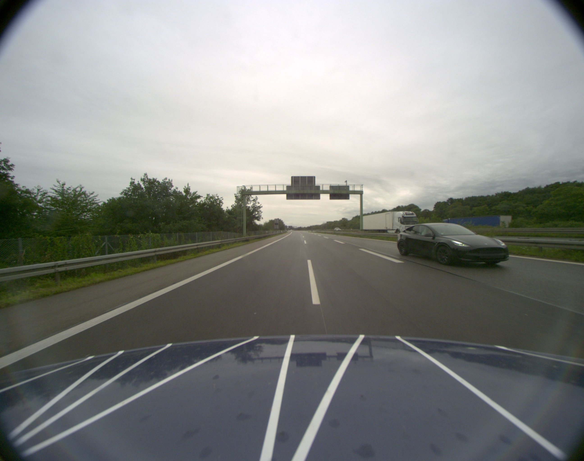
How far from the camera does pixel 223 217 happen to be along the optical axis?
114 feet

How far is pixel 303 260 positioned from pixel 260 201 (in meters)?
38.2

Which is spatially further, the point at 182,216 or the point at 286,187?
the point at 286,187

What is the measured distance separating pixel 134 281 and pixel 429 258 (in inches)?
495

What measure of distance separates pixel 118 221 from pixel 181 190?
785 centimetres

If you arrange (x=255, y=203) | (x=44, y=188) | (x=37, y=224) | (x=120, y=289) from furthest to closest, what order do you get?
(x=255, y=203) > (x=44, y=188) > (x=37, y=224) > (x=120, y=289)

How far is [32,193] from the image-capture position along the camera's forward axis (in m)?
12.4

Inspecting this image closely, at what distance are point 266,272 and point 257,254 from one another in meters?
5.56

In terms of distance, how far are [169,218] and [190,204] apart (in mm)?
4051

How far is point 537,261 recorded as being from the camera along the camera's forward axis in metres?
8.49

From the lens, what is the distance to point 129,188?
24603 millimetres

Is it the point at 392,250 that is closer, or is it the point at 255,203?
the point at 392,250

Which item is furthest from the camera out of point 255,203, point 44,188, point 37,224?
point 255,203

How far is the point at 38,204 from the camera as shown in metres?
10.8

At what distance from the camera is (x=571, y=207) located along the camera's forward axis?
48.5 m

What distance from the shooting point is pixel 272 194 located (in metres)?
32.9

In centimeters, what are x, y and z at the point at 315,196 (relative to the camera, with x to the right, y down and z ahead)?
(371, -588, 3355)

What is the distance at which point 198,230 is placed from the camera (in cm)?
2532

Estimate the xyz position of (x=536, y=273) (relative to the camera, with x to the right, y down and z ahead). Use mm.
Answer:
(7644, 1288, 6454)

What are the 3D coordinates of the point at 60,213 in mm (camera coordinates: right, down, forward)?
(-29228, -2391, 25725)

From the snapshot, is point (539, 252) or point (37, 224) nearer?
point (539, 252)

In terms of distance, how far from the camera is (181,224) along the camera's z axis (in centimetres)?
2349

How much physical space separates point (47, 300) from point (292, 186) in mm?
28007
